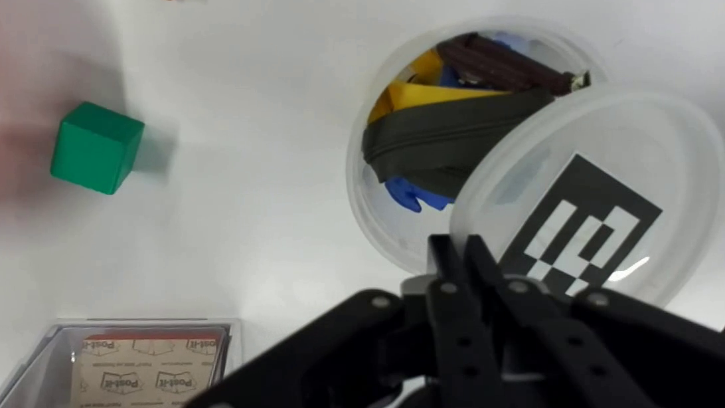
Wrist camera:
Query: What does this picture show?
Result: A black gripper holds a translucent round lid with a black-and-white marker over a tub of zippers or straps, with a green cube and a clear box holding a Post-it pack nearby on a white surface.
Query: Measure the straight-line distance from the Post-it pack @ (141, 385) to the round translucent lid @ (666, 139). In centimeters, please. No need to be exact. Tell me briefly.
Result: Best guess: 30 cm.
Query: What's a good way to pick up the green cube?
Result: Grip it gently on two opposite sides
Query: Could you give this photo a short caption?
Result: Gripper lifting a container's lid
